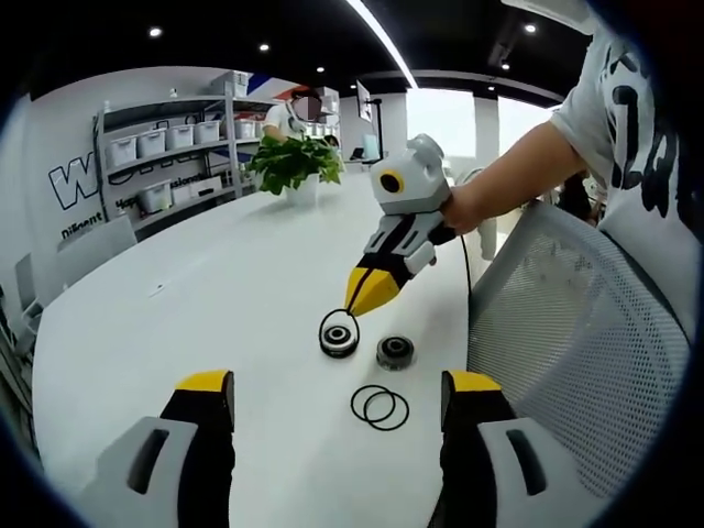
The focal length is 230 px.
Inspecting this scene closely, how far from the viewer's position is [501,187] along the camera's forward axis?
9.54 inches

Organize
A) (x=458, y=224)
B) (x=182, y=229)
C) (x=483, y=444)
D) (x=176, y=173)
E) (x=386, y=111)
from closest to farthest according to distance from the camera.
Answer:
(x=483, y=444)
(x=458, y=224)
(x=182, y=229)
(x=176, y=173)
(x=386, y=111)

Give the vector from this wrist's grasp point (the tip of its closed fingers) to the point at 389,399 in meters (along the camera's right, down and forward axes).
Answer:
(0.039, 0.074, 0.089)

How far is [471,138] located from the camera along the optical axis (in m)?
4.04

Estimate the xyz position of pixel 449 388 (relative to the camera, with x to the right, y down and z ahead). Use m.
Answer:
(0.045, 0.053, 0.086)

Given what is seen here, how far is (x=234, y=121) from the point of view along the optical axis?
206.8 cm

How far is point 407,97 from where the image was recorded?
4097 millimetres

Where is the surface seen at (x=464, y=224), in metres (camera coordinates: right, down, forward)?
(0.140, -0.052, 0.252)

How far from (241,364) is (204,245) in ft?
1.70

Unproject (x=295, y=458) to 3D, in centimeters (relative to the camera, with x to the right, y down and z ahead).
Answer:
(-4.7, 16.9, 15.2)

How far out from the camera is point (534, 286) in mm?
226

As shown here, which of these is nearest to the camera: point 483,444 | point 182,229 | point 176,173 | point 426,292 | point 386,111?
point 483,444

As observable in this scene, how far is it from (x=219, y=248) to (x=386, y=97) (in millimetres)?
5421

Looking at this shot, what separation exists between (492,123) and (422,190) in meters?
5.69

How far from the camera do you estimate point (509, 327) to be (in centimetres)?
24.3

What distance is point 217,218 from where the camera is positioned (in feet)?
2.97

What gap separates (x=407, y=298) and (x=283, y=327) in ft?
0.62

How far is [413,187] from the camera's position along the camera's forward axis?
21.6cm

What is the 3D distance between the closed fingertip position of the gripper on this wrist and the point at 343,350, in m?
0.14

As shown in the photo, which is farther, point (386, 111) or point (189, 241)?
point (386, 111)

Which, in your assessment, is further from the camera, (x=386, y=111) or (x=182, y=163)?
(x=386, y=111)

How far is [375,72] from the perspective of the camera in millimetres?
3610

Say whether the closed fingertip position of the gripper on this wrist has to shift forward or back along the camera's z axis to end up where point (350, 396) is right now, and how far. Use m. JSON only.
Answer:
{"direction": "forward", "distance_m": 0.096}

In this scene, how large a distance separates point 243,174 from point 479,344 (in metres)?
2.78

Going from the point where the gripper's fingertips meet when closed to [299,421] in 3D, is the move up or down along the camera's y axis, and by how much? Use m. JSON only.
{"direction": "down", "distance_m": 0.091}

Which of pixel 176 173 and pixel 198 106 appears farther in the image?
pixel 176 173

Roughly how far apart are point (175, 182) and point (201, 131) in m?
0.72
